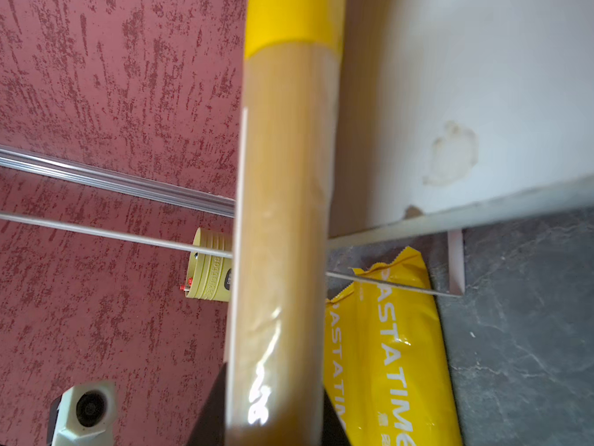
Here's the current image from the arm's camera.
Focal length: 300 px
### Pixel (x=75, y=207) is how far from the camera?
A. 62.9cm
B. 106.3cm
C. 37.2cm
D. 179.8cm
A

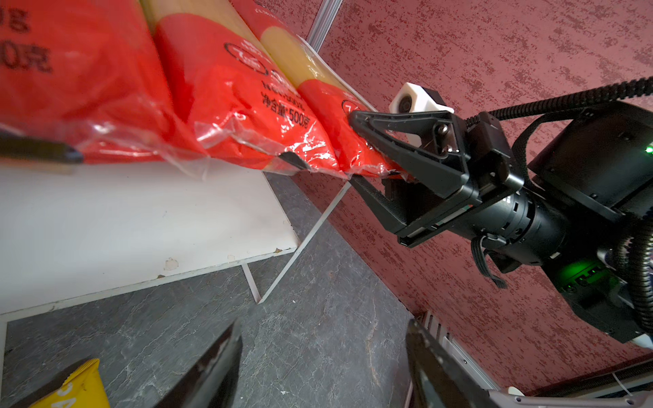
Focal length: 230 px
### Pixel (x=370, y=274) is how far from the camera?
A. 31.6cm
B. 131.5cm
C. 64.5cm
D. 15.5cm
C

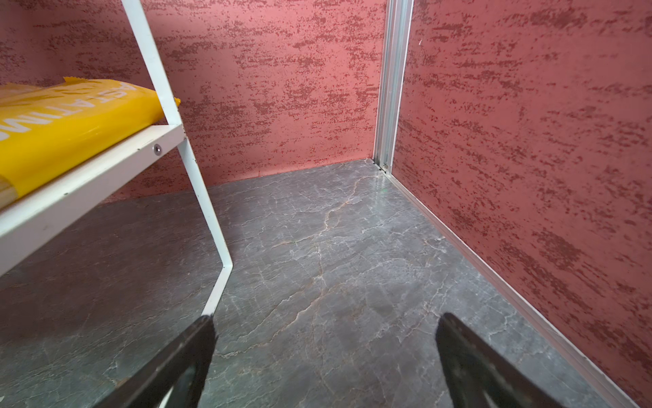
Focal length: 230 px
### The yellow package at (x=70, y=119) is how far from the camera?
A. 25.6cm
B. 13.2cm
B

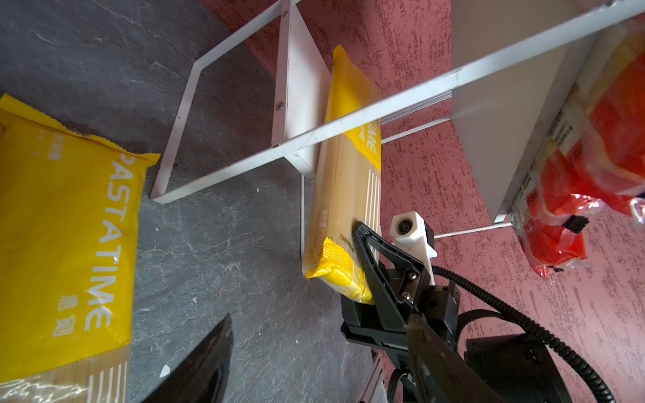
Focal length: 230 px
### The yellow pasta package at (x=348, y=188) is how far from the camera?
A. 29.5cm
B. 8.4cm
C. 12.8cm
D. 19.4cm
D

